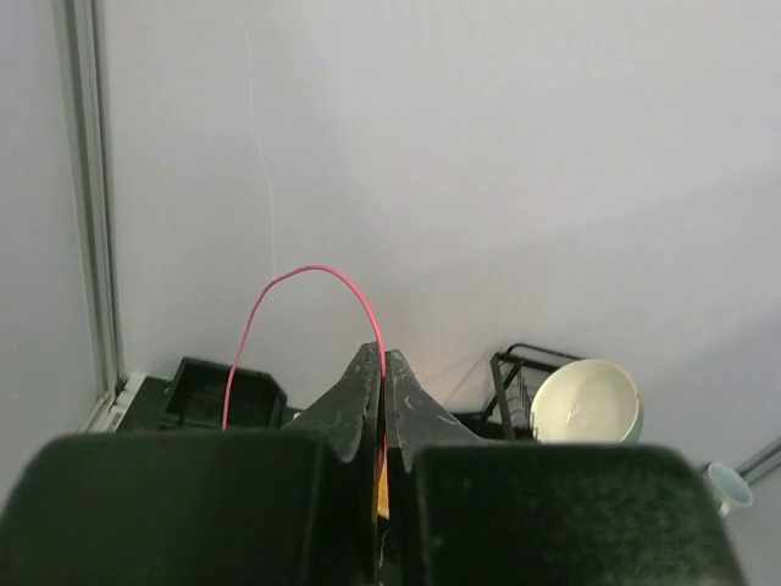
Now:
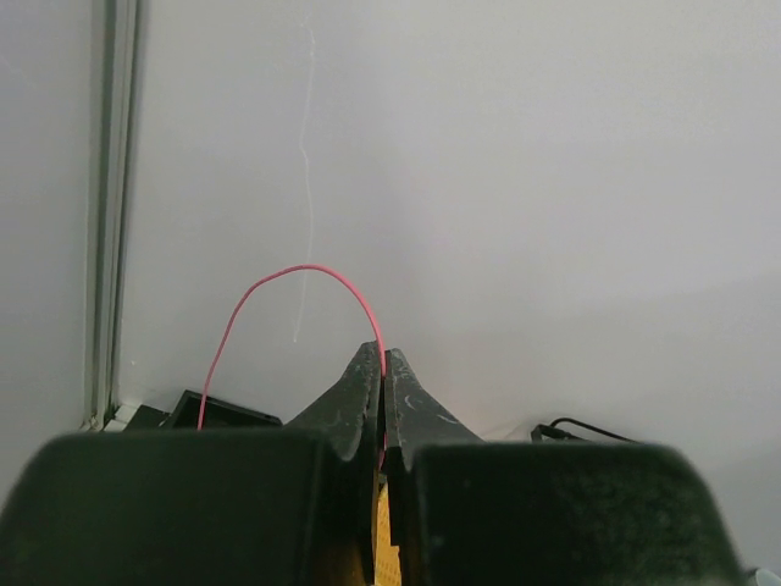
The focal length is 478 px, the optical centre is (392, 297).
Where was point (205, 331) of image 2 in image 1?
[193, 302]
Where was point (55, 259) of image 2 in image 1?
[53, 248]
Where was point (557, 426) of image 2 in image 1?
[512, 352]
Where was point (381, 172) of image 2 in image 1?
[323, 142]
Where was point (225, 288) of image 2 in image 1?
[204, 261]
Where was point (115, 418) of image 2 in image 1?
[124, 390]
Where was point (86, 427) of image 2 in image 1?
[99, 402]
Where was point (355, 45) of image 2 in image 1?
[283, 34]
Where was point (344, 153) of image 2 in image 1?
[289, 128]
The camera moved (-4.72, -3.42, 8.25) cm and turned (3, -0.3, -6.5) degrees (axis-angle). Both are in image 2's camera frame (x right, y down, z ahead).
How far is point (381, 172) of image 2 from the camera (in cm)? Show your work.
Same point in image 1: (323, 142)
Lens distortion: small
With the camera's turn undone = (323, 142) rotated by (-3, 0.3, 6.5) degrees = (343, 163)
Parallax in x = 343 - 381 = -38 px
Pixels from centre = 343 - 392 = -49 px
Depth = (focal length · move right - pixels from centre · move ahead) / parallax = (478 · (-4.72) - (-49) · 8.25) / (-38) = (-2256.16 - (-404.25)) / (-38) = -1851.91 / (-38) = 48.7 cm
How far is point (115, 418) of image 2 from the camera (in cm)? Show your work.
Same point in image 1: (124, 390)
Lens distortion: small
With the camera's turn undone = (124, 390) rotated by (-3, 0.3, 6.5) degrees = (114, 385)
Parallax in y = 385 - 418 = -33 px
Pixels from centre = 385 - 297 = 88 px
Depth = (focal length · move down - pixels from centre · move ahead) / parallax = (478 · (-3.42) - 88 · 8.25) / (-33) = (-1634.76 - 726) / (-33) = -2360.76 / (-33) = 71.5 cm
